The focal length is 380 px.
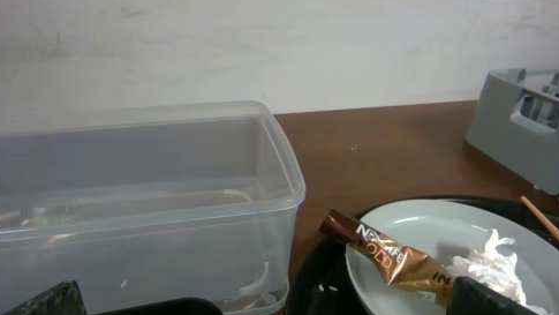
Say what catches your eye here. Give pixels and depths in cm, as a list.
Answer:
- tub (108,202): 40.3 cm
- wrapper (384,261): 29.1 cm

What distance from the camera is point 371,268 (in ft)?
1.06

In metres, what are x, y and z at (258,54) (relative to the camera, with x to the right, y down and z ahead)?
(-0.033, -0.160, 0.591)

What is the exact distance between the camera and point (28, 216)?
14.97 inches

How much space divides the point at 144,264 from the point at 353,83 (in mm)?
501

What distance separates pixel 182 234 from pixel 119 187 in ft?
0.68

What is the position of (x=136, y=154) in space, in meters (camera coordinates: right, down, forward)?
(-0.151, -0.004, 0.392)

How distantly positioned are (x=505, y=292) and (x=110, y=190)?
38.4 cm

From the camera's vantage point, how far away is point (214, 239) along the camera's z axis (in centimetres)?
24.5

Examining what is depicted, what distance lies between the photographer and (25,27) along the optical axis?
0.50 m

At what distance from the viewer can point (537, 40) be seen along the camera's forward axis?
0.69 m

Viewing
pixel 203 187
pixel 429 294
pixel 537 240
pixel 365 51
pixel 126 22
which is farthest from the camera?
pixel 365 51

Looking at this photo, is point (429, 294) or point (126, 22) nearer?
point (429, 294)

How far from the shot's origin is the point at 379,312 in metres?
0.28

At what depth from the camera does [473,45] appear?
0.67 meters

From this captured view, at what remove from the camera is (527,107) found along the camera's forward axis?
477 mm

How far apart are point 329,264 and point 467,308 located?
24.3 cm

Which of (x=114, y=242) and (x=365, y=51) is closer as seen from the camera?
(x=114, y=242)
